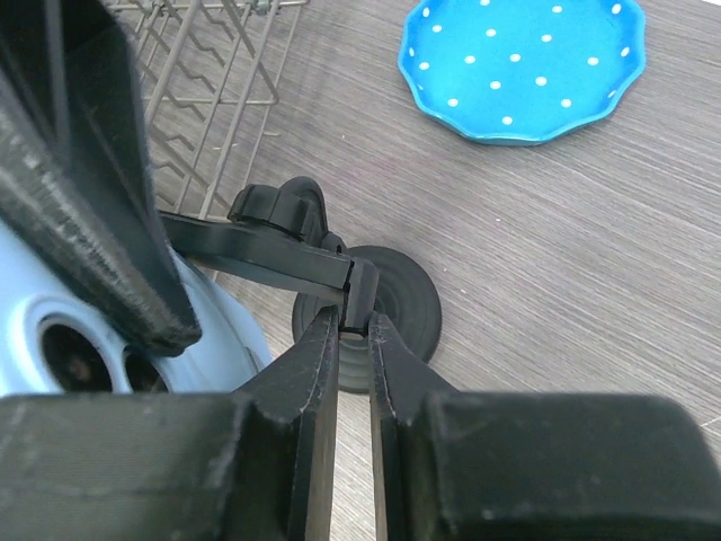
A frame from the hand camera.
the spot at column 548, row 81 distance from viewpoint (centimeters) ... 36.3
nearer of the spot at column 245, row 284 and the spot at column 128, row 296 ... spot at column 128, row 296
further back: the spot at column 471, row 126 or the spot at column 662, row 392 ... spot at column 471, row 126
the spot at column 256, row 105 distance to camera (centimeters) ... 41.7
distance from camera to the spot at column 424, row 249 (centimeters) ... 34.5
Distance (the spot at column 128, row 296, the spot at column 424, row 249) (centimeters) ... 28.8
